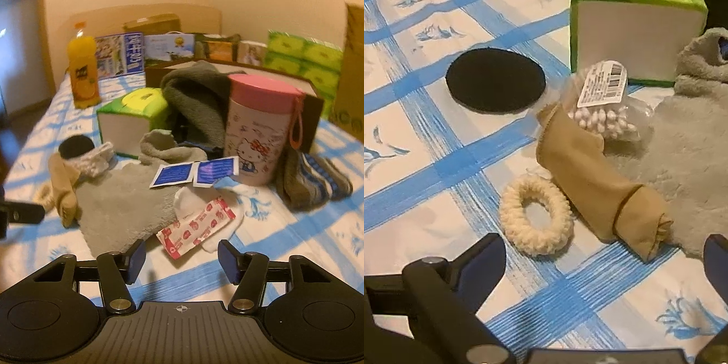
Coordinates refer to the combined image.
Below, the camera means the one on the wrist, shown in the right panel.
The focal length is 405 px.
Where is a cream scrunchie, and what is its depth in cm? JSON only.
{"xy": [536, 215], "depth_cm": 23.7}
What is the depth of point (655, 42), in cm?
29.4
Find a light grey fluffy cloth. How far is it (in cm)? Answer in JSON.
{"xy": [725, 168], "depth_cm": 24.7}
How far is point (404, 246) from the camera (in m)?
0.215
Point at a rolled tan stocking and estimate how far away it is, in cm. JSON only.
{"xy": [601, 187], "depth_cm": 21.4}
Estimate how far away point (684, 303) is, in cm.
20.1
